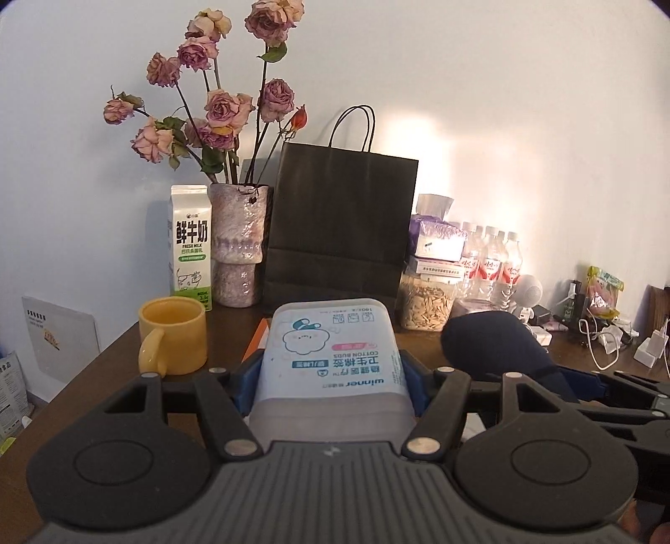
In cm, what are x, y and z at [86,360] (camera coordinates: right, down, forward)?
(-80.2, 26.5, 76.2)

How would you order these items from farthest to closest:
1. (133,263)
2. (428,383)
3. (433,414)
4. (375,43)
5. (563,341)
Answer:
(133,263) → (563,341) → (375,43) → (428,383) → (433,414)

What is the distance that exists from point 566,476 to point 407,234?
53.8 centimetres

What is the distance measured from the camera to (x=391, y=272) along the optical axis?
0.58 m

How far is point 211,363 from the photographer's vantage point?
0.41 metres

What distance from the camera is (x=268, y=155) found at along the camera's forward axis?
1.978ft

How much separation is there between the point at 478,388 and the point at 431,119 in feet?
2.18

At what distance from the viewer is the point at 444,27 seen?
531mm

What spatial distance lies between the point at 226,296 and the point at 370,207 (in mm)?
327

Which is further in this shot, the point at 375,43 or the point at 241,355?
the point at 375,43

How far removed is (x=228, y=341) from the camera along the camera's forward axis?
0.47 m

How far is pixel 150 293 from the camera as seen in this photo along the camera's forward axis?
71.0 cm

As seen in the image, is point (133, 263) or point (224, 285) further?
point (133, 263)

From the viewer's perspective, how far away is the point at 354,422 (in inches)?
3.76

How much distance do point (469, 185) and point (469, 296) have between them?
0.840 ft

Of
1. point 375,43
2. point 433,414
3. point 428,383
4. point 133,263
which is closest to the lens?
point 433,414

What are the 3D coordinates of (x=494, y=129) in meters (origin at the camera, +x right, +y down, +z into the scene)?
(0.382, -0.355, 0.605)

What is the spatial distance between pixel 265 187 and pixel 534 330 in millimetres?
648

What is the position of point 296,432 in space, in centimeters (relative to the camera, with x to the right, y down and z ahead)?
(-1.2, 5.0, 9.3)

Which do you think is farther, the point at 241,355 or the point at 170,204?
the point at 170,204

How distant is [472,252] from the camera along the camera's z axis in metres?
0.66

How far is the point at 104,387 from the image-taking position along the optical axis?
0.985ft

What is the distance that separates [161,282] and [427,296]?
624 mm
